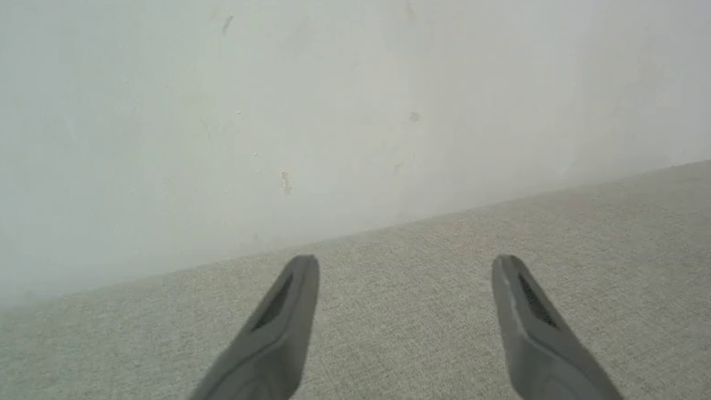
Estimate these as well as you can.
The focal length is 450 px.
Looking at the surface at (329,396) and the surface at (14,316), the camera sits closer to the surface at (329,396).
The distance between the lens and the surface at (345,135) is 414 mm.
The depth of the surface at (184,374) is 181 mm.
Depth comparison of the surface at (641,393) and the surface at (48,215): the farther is the surface at (48,215).
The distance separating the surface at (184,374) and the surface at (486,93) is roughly 376 mm.
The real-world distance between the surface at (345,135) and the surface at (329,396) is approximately 284 mm.
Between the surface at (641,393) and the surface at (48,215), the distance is 400 mm.
